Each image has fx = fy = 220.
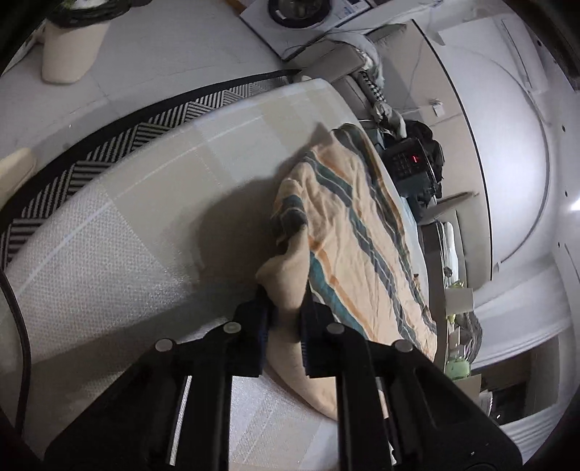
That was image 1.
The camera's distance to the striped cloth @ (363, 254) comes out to 239 mm.
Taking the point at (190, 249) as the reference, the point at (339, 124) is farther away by 250 mm.
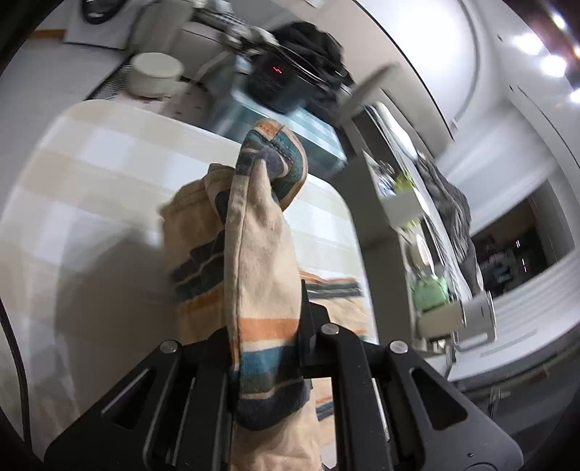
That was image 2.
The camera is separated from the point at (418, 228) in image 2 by 873 mm.
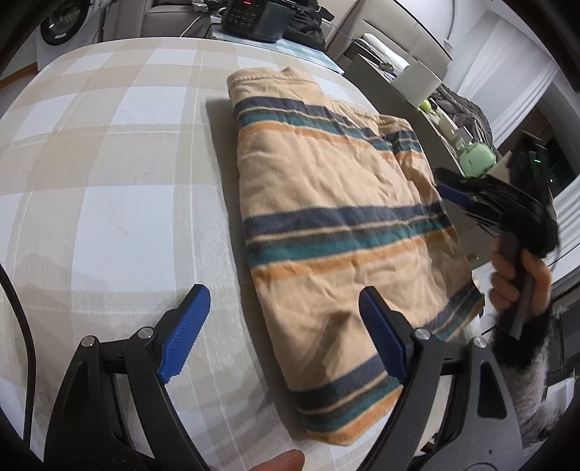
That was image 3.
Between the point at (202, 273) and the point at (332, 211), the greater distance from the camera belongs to the point at (332, 211).
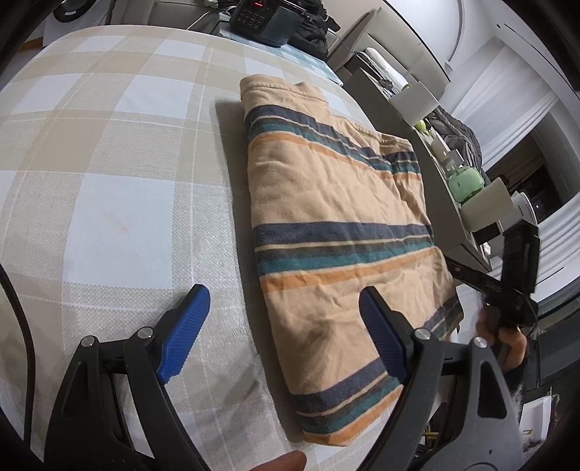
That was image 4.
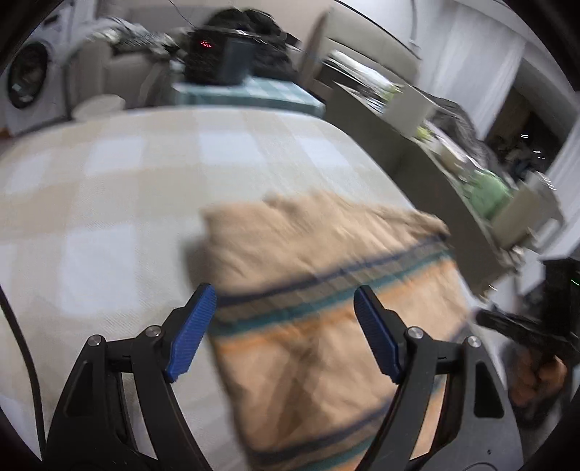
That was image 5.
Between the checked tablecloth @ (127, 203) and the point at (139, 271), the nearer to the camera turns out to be the point at (139, 271).
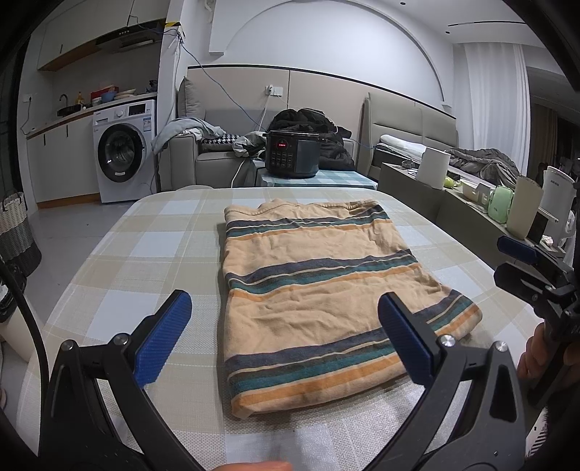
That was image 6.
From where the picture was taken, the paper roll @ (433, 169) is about 644 mm away.
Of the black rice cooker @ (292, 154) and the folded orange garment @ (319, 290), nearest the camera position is the folded orange garment.
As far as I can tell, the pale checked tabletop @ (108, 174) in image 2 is 249 mm from the camera.
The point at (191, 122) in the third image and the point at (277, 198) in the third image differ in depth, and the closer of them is the point at (277, 198) in the third image.
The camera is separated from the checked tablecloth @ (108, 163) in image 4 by 123 mm.
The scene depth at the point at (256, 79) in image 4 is 197 mm.
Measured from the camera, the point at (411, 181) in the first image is 926 mm away.
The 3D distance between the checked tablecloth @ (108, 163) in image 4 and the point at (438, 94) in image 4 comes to 4382 mm.
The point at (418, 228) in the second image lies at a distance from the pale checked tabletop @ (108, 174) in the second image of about 1069 mm.
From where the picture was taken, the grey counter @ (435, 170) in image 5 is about 434 mm away.
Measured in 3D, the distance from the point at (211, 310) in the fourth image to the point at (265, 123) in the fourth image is 149 mm.
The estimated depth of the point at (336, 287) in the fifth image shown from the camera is 156 mm.
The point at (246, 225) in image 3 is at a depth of 143 mm.
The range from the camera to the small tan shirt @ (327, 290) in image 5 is 152 mm.
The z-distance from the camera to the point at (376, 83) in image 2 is 2100 mm.
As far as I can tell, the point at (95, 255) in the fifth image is 133 mm from the camera.
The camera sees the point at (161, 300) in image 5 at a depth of 138 mm.
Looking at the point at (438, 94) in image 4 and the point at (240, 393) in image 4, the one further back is the point at (438, 94) in image 4.
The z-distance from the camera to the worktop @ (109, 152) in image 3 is 137 mm.
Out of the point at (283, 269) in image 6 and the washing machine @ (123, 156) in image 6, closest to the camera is the point at (283, 269) in image 6.
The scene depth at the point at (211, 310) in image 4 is 125 mm.
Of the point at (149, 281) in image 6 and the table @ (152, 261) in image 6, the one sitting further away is the table @ (152, 261) in image 6.
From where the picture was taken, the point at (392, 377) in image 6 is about 135 mm away.
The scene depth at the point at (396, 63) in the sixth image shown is 2364 mm.
